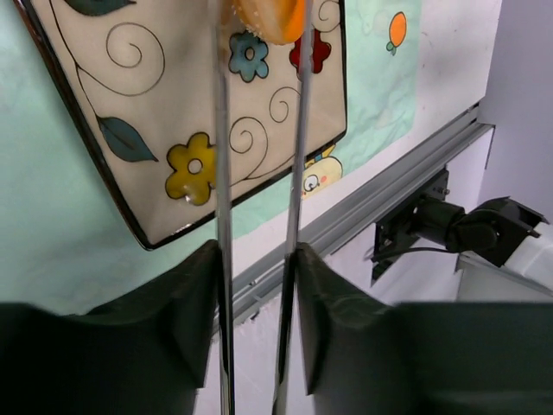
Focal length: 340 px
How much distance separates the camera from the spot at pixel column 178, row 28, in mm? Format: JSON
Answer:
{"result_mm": 195}
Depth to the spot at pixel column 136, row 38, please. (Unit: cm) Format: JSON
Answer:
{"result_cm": 18.0}
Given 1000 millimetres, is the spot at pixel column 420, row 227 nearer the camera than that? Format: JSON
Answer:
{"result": true}
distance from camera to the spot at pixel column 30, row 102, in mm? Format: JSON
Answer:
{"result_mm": 165}
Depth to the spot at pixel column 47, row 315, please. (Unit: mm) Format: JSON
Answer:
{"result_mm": 41}
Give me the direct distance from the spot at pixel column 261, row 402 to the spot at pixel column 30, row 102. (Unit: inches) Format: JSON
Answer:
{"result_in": 15.3}
